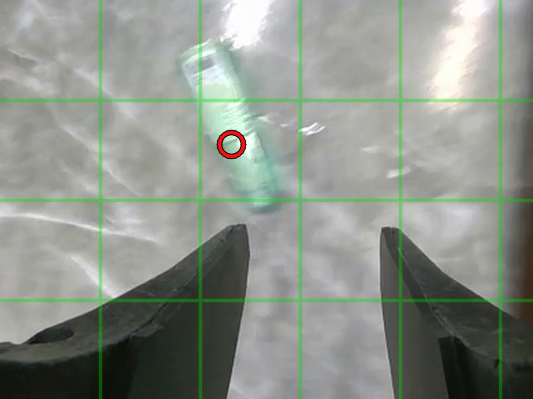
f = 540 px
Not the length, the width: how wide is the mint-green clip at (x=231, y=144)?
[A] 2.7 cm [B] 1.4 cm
A
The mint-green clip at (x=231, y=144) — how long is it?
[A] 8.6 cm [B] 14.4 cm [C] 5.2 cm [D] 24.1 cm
A
